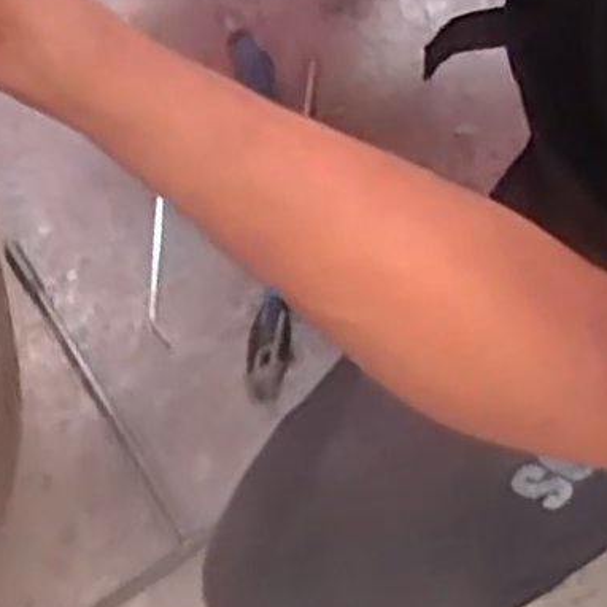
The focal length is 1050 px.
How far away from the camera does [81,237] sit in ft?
2.845

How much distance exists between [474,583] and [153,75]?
0.372 m

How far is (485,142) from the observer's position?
0.900m

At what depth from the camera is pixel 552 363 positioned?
0.364 m

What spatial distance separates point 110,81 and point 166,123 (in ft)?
0.072

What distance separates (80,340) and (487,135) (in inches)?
15.13

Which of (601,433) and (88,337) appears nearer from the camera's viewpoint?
(601,433)

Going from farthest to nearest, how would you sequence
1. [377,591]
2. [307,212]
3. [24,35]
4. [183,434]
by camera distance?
[183,434] → [377,591] → [307,212] → [24,35]

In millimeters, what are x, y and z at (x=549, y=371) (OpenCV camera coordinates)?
(86, 24, 364)

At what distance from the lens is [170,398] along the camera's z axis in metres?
0.843

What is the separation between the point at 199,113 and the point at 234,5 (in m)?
0.633

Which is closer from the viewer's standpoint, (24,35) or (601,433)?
(24,35)

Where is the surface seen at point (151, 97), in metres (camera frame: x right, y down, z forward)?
(-0.049, -0.066, 0.341)

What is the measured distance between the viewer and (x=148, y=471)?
0.836 m

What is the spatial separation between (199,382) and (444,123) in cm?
30.4

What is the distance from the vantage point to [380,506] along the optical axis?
60.2cm

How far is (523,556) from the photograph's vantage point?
23.39 inches

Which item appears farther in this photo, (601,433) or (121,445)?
(121,445)

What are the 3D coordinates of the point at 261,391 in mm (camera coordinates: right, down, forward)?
(-32, 69, 824)

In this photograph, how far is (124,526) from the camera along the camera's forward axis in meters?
0.830

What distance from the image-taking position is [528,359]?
14.39 inches

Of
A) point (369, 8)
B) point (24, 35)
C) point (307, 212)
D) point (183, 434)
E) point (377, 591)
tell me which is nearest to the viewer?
point (24, 35)

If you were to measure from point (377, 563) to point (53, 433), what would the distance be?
1.222ft
